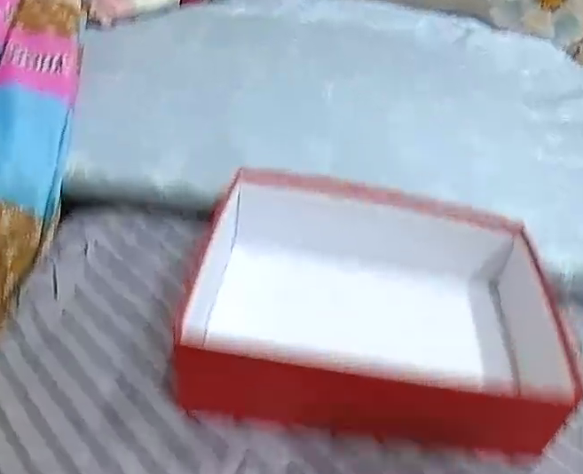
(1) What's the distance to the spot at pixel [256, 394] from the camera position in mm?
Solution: 283 millimeters.
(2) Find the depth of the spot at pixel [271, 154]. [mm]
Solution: 495 millimeters.
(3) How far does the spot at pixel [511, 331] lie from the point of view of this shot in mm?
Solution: 384 millimeters.
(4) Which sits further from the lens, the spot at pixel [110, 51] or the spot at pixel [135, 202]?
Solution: The spot at pixel [110, 51].
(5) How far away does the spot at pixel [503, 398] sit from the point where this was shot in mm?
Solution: 266 millimeters.
